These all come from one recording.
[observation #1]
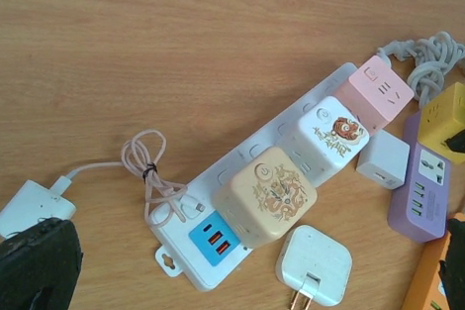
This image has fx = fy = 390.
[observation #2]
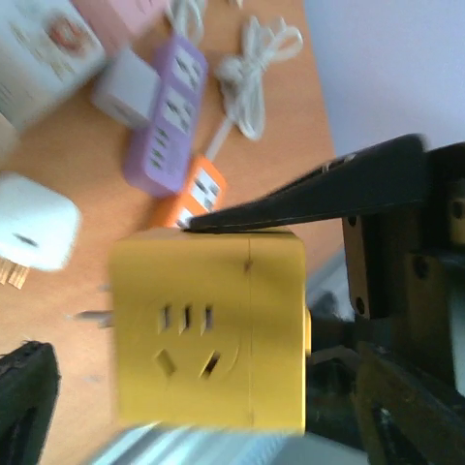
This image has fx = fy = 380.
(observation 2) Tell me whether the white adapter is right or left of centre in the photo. left
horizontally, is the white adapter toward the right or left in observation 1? right
